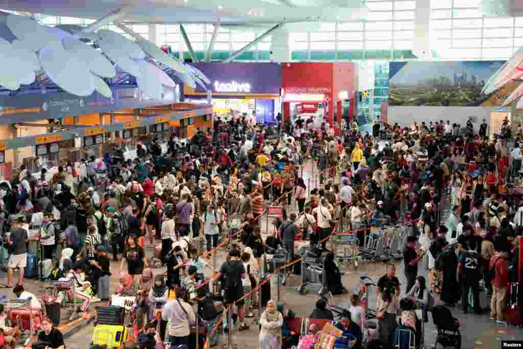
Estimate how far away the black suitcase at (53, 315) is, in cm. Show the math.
Opposite edges: (53, 301), (55, 326)
True size ≈ 38.9 cm
Size in pixels = √((55 − 53)² + (326 − 301)²) = 25 px
Focal length ≈ 770 px
Distance = focal length × true size / size in pixels = 770 × 38.9 / 25 = 1198.1 cm
